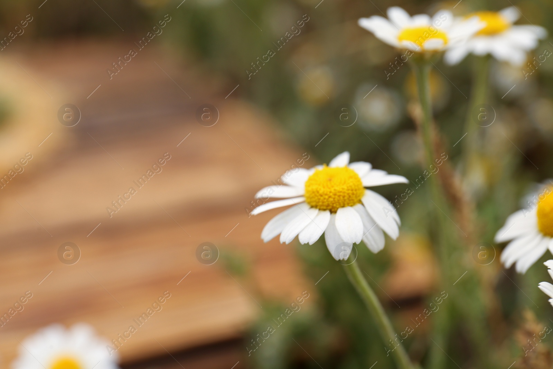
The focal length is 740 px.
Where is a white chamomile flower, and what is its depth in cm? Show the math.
Location: (332, 207)
Edge pixels: (251, 211), (393, 207)
Span in the image = √((393 − 251)² + (211 − 207)²) = 142 px
Real span ≈ 2.3 cm
Depth = focal length × real span ÷ span in the image = 740 × 2.3 ÷ 142 = 12.0 cm
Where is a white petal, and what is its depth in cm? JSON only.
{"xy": [277, 204], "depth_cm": 12.3}
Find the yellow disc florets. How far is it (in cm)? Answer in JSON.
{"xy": [333, 188], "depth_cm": 12.2}
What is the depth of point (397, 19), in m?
0.149
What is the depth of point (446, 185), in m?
0.153
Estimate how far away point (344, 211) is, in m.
0.121
